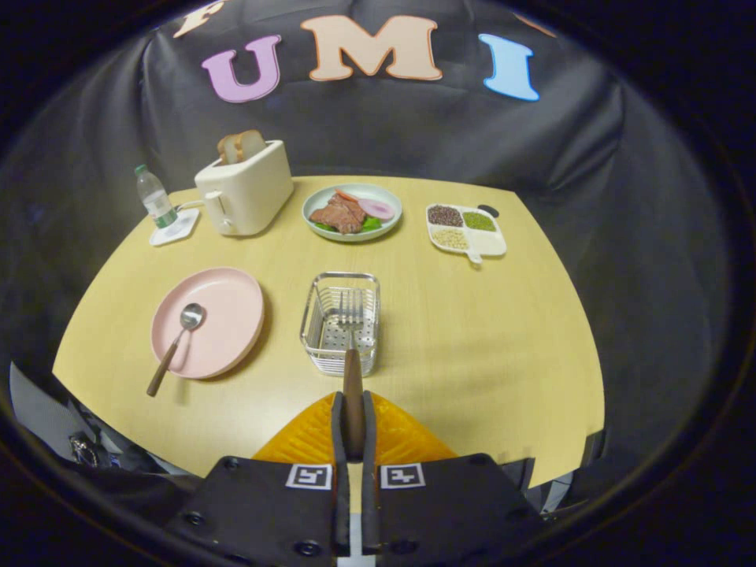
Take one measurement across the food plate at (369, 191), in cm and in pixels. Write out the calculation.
True size ≈ 21.4 cm
Edges: (302, 213), (402, 213)
Apparent size = 402 - 302 = 100 px
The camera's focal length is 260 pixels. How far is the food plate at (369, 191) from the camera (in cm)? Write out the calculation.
Distance = focal length * true size / apparent size = 260 * 21.4 / 100 = 55.6 cm
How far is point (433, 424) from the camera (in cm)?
26.9
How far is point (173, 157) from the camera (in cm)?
67.1
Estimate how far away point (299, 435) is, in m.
0.094
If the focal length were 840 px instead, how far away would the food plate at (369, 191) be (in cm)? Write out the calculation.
Distance = focal length * true size / apparent size = 840 * 21.4 / 100 = 179.8 cm
